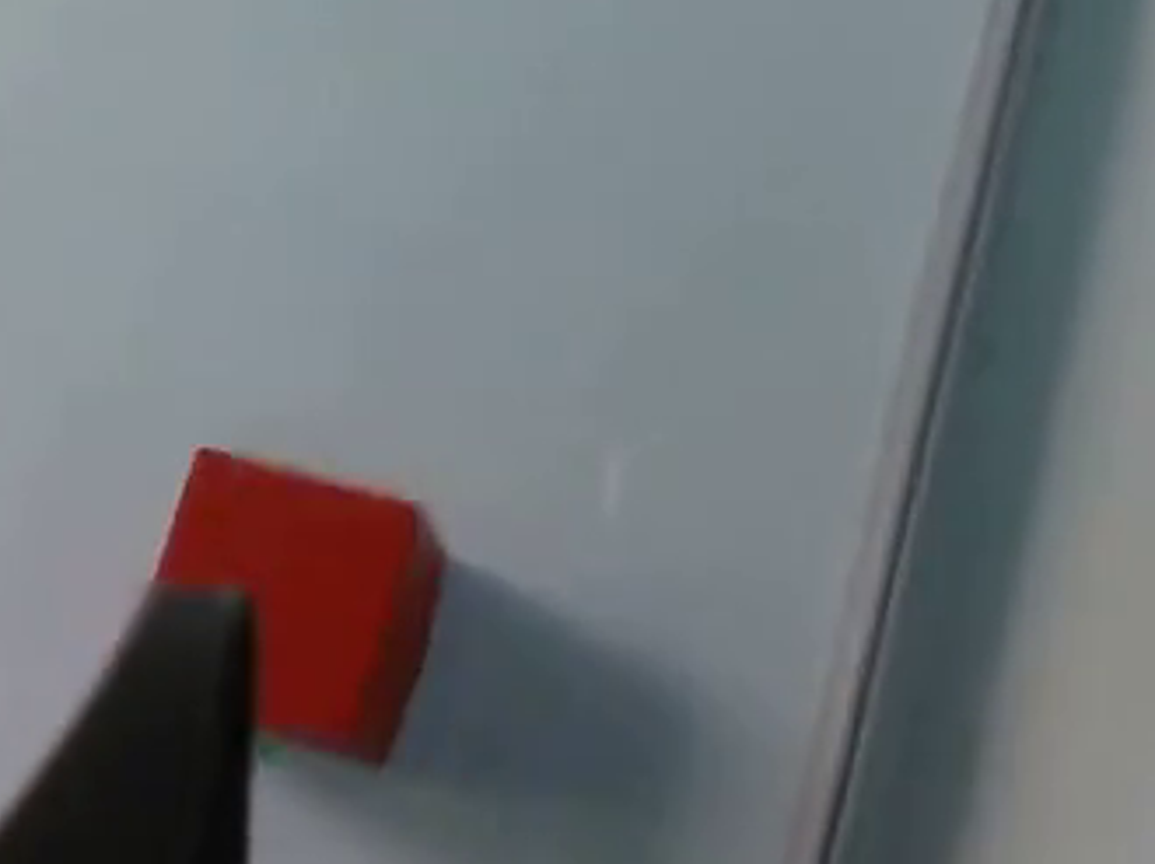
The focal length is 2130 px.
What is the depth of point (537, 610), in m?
0.470
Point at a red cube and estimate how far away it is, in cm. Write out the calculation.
Position in the image: (316, 599)
Endpoints: (261, 727), (325, 480)
Size in the image = √((325 - 261)² + (727 - 480)²) = 255 px
Physical size ≈ 5.0 cm
Distance from the camera = focal length · physical size / size in the image = 2130 · 5.0 / 255 = 41.8 cm
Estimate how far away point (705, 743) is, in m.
0.452
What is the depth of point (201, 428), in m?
0.503
